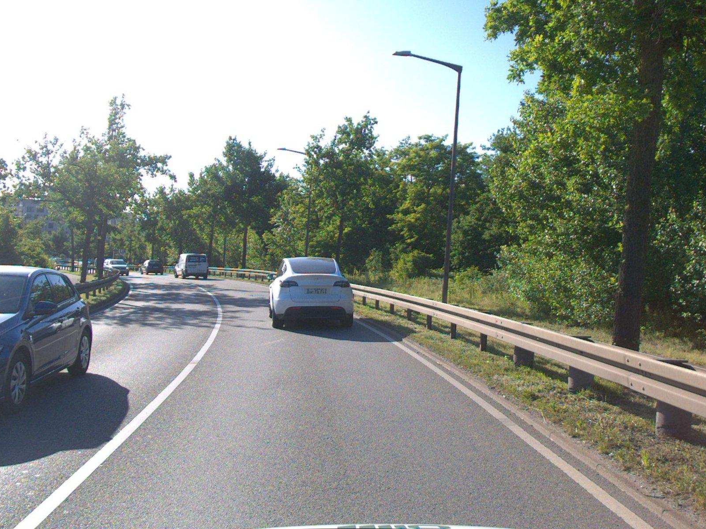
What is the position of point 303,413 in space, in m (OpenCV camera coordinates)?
(-0.50, 1.42, 7.12)

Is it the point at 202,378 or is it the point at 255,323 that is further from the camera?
the point at 255,323

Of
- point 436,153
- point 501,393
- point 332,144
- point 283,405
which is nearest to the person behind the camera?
point 283,405

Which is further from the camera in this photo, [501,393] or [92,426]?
[501,393]

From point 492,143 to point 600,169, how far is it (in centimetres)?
2896

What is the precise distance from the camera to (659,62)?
8.00m

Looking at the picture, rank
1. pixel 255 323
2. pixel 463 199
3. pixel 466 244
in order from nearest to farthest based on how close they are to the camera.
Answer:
pixel 255 323
pixel 466 244
pixel 463 199

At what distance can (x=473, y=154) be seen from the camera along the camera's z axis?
56.6 m

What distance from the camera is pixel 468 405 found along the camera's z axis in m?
7.74

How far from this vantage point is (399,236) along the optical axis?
62.7m

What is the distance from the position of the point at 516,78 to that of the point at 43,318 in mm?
7153

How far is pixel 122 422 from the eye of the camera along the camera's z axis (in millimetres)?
6694

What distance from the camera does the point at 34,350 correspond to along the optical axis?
7.62 meters

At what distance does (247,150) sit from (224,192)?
3.93m

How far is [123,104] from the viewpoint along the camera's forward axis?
40412 millimetres

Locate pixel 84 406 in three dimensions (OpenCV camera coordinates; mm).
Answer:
(-2826, 1427, 7514)

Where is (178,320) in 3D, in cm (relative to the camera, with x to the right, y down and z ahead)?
(-461, 140, 1879)

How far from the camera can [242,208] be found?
54.1 meters

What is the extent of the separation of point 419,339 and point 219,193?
4205 cm

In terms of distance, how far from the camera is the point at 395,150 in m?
60.7

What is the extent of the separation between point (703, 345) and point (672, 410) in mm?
10711

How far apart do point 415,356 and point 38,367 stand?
5.87 metres

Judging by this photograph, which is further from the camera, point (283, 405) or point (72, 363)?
point (72, 363)
